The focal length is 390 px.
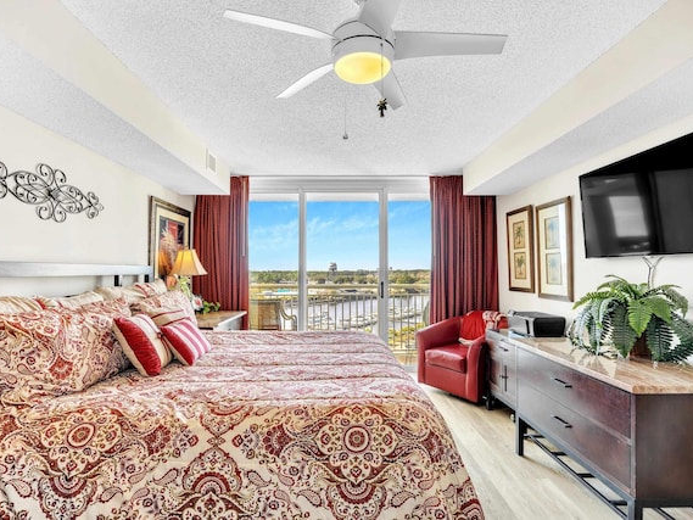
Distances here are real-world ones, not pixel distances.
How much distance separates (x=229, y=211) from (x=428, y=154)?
2507 millimetres

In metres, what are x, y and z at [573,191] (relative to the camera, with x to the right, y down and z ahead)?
(1.97, -0.59, 3.45)

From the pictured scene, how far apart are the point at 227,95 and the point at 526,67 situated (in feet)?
6.40

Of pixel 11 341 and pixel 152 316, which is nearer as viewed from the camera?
pixel 11 341

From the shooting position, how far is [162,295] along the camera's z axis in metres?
2.88

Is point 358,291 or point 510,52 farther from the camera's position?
point 358,291

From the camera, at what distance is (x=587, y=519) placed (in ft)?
6.88

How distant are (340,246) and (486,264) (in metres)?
1.86

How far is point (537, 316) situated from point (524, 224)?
1271 mm

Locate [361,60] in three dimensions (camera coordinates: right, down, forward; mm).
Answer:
(62, -859, 1676)

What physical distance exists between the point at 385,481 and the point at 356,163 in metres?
3.42

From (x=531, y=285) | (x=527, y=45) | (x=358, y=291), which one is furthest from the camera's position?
(x=358, y=291)

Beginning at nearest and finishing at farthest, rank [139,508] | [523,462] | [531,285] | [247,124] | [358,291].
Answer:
[139,508]
[523,462]
[247,124]
[531,285]
[358,291]

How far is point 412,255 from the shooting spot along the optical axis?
16.9 feet

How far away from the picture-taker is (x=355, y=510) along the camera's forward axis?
1.47 meters

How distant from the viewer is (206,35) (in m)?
2.03

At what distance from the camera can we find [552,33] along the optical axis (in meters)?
2.04

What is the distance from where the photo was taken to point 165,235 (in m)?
4.13

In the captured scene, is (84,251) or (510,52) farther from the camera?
(84,251)

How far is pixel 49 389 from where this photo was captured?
5.33ft

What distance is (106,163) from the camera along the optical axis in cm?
307

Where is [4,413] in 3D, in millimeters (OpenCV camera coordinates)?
(-1344, 602, 1492)

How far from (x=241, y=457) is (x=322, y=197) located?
13.0 ft
